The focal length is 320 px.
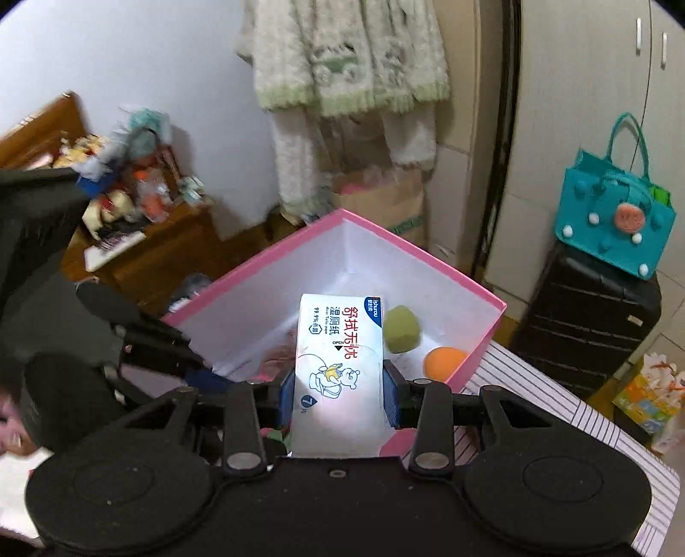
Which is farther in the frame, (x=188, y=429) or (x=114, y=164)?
(x=114, y=164)

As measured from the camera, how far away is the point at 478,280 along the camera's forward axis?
1163mm

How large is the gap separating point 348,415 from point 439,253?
1321 mm

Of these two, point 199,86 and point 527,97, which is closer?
point 527,97

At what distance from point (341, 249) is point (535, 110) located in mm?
715

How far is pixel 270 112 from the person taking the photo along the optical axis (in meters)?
0.717

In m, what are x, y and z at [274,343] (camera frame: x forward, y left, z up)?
(0.357, 0.071, -0.052)

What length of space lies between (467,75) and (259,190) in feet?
3.463

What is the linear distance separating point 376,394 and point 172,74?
1.329 metres

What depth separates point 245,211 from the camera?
1462 mm

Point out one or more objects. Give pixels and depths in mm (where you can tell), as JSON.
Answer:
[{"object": "teal bag", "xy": [612, 214]}, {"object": "striped table", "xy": [556, 411]}, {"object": "cluttered wooden shelf", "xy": [128, 223], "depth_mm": 869}, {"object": "black case", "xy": [587, 317], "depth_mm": 624}]

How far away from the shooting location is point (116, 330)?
0.144 meters

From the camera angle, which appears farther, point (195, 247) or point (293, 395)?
point (195, 247)

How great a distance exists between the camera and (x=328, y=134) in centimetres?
130.7

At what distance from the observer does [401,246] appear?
305mm

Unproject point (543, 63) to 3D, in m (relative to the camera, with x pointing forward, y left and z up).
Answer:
(0.504, -0.518, 0.586)

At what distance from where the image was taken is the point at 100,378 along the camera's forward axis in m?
0.106

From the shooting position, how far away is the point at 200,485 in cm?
4.6
